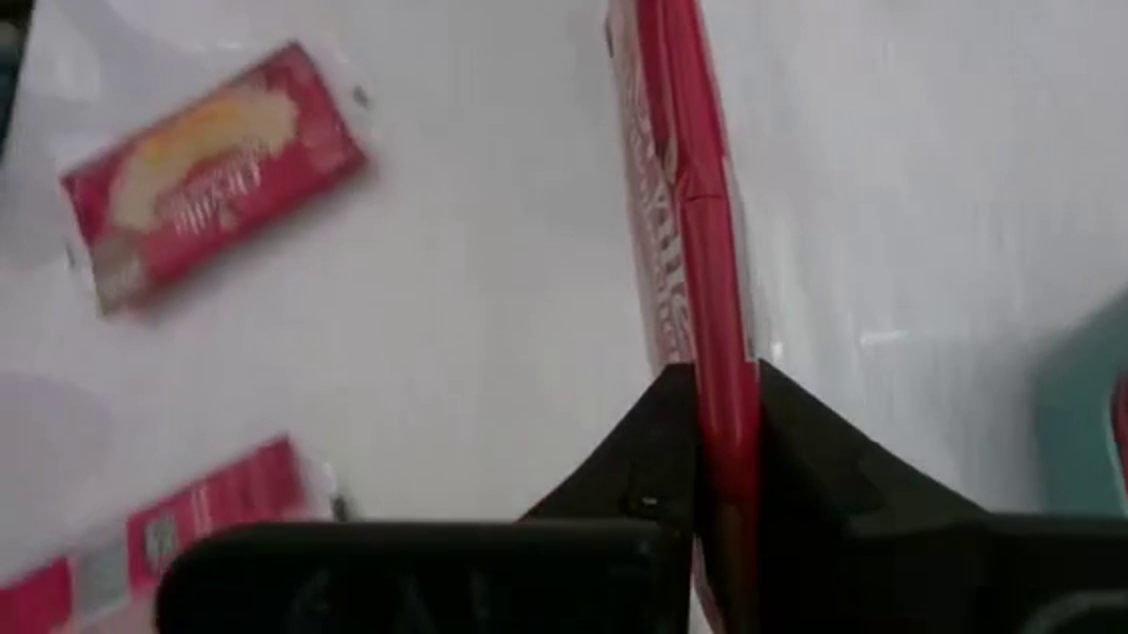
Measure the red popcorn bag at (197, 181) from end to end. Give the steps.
Actual size ≈ 15.1 cm
Opposite edges: (88, 245), (332, 104)
Size in the image = √((332 − 88)² + (245 − 104)²) = 282 px
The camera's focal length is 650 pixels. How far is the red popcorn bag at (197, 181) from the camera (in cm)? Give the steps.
Depth = focal length × actual size ÷ size in the image = 650 × 15.1 ÷ 282 = 34.8 cm
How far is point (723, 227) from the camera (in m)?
0.09
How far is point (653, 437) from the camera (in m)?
0.08
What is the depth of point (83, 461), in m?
0.33
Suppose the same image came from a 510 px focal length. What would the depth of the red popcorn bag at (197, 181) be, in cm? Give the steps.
Depth = focal length × actual size ÷ size in the image = 510 × 15.1 ÷ 282 = 27.3 cm
